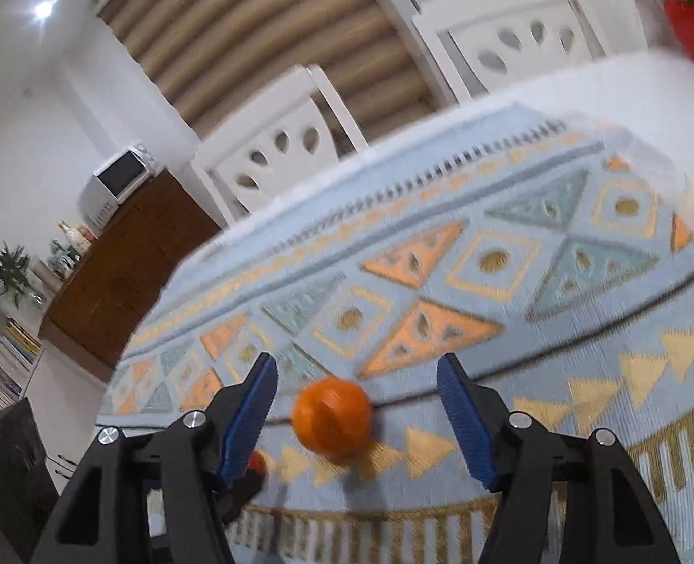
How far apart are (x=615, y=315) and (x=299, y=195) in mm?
427

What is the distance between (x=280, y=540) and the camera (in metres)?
0.13

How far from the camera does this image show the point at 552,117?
0.780 feet

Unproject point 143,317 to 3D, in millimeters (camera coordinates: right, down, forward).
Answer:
(-918, 160, 1192)

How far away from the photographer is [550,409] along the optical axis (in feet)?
0.35

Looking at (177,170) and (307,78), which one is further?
(177,170)

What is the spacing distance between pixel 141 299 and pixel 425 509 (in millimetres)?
1475

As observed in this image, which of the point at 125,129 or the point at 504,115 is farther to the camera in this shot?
the point at 125,129

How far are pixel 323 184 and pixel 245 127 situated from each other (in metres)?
0.29

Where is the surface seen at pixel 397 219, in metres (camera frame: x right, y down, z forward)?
(0.040, -0.050, 0.244)

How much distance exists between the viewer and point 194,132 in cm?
156.3

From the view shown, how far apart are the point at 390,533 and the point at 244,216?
692 millimetres

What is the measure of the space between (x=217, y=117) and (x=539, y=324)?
1.87m

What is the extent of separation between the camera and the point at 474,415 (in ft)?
0.25

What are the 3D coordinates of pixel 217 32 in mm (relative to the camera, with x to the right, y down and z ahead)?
(-695, -1311, 1154)

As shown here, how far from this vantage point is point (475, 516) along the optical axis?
9.5 cm

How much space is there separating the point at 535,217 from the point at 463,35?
43.6 cm

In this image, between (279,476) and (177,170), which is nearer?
(279,476)

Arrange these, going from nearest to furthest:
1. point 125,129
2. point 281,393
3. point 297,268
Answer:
point 281,393
point 297,268
point 125,129

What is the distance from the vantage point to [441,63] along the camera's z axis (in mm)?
414

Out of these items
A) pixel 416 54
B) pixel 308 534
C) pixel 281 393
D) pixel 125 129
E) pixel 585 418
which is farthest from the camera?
pixel 125 129

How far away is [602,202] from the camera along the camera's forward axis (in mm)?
142

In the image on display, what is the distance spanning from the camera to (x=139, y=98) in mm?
1346
